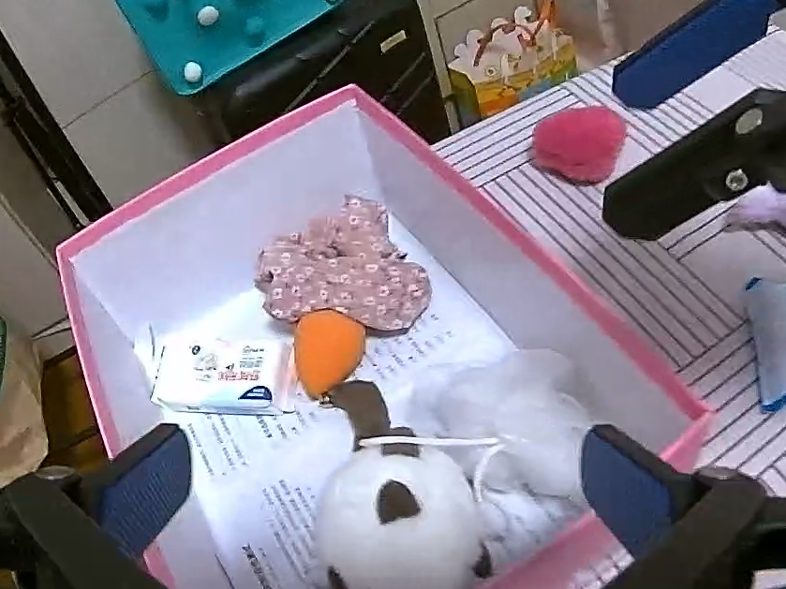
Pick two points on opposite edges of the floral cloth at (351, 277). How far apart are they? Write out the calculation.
Real size ≈ 8.5 cm
Edge pixels: (276, 319), (401, 250)
Apparent size = √((401 − 276)² + (319 − 250)²) = 143 px
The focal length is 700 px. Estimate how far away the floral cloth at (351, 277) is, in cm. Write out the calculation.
Depth = focal length × real size / apparent size = 700 × 8.5 / 143 = 41.6 cm
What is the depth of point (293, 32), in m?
0.944
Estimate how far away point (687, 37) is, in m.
0.185
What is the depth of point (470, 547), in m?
0.274
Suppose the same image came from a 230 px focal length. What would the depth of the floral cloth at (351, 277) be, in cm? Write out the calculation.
Depth = focal length × real size / apparent size = 230 × 8.5 / 143 = 13.7 cm
